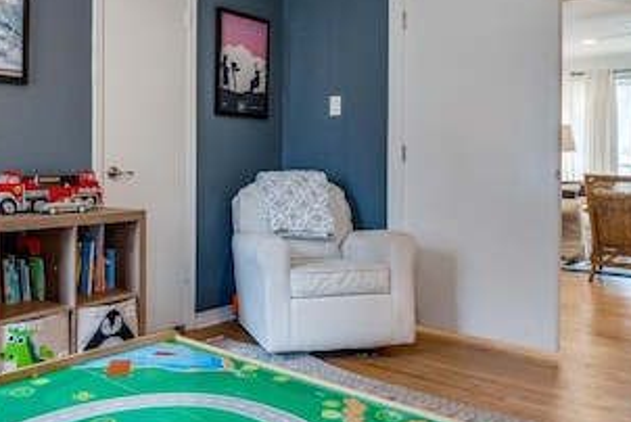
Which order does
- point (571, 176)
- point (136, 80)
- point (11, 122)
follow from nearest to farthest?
point (11, 122)
point (136, 80)
point (571, 176)

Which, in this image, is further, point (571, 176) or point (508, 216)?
point (571, 176)

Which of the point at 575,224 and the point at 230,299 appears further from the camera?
the point at 575,224

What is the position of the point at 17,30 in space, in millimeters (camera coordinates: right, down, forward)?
(-1314, -797, 2405)

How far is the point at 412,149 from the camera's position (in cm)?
362

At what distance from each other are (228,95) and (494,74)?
150 cm

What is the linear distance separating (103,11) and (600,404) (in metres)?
2.80

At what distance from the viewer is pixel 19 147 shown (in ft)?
8.12

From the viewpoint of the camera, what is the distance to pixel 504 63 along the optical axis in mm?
3330

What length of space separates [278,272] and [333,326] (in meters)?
0.37

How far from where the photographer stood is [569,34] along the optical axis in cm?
693

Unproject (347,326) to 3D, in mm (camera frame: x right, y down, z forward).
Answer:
(133, 548, 2979)

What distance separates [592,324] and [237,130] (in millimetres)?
2430

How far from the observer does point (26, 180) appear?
7.56ft

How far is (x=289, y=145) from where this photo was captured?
4.05 m

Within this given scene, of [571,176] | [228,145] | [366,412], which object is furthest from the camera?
[571,176]

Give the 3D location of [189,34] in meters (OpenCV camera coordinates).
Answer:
(-0.73, -1.01, 3.27)

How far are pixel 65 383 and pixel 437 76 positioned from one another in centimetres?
270

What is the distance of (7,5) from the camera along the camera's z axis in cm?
236

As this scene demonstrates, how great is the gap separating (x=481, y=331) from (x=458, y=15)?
1747mm

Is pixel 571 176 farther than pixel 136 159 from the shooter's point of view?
Yes

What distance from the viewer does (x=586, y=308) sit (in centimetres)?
437

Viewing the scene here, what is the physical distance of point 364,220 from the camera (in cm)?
382
